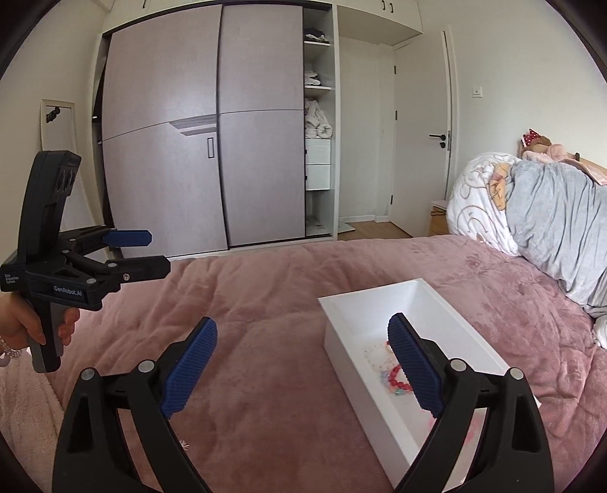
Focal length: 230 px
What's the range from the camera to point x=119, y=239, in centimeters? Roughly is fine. Looks like 20 cm.
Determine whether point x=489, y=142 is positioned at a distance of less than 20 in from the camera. no
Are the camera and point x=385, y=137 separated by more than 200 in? no
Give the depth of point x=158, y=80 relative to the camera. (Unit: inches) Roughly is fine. Approximately 40 in.
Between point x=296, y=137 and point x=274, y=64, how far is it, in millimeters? It comes to 584 mm.
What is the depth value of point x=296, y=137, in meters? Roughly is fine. That's 1.49 m.
